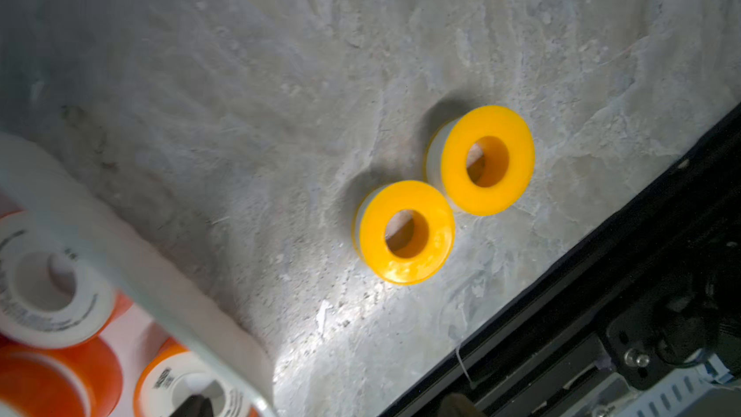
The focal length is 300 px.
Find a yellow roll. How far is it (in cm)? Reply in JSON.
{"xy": [493, 128], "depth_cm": 16.6}
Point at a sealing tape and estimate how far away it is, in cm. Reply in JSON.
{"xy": [177, 376], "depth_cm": 17.4}
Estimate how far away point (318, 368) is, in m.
0.206
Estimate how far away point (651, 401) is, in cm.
23.2
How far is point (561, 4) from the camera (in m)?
0.178
